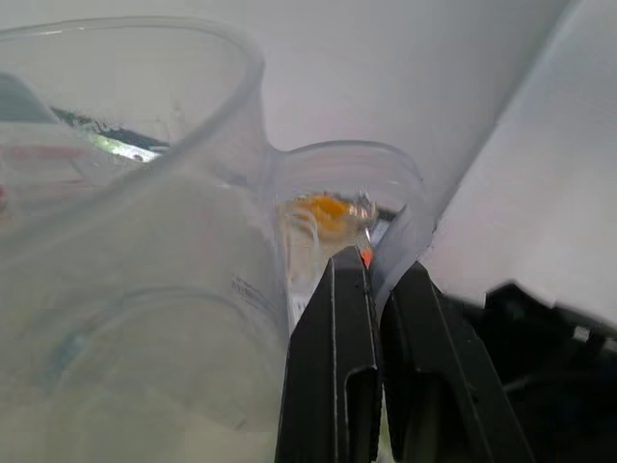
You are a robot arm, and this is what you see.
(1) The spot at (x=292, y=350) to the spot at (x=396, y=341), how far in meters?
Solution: Around 0.018 m, point to point.
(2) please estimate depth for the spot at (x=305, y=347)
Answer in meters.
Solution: 0.063 m, roughly.
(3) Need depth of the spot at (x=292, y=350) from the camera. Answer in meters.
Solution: Close to 0.065 m.
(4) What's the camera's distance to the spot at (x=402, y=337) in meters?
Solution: The camera is 0.065 m from the spot at (x=402, y=337).
